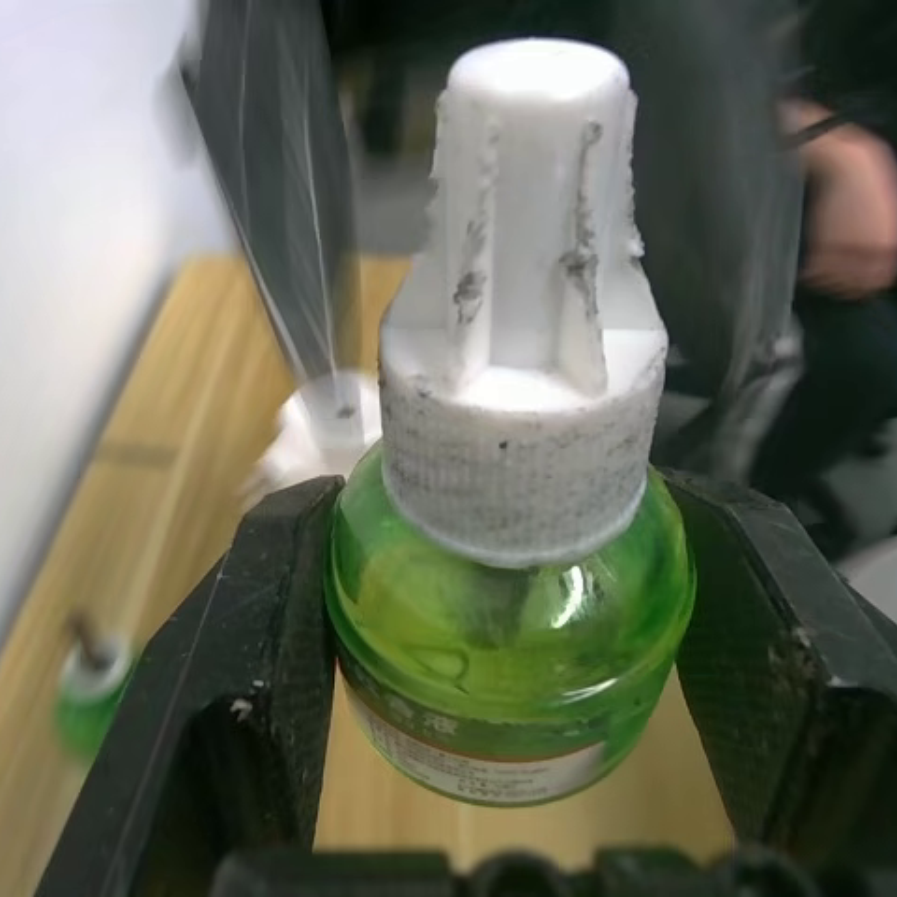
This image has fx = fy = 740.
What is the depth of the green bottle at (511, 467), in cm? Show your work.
Actual size ≈ 7.1 cm
Opposite edges: (511, 42), (511, 804)
Size in the image = 804 − 42 = 762 px
Distance from the camera = focal length × actual size / size in the image = 740 × 7.1 / 762 = 6.9 cm
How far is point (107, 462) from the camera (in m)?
0.402
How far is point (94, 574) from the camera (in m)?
0.343
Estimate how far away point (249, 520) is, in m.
0.078
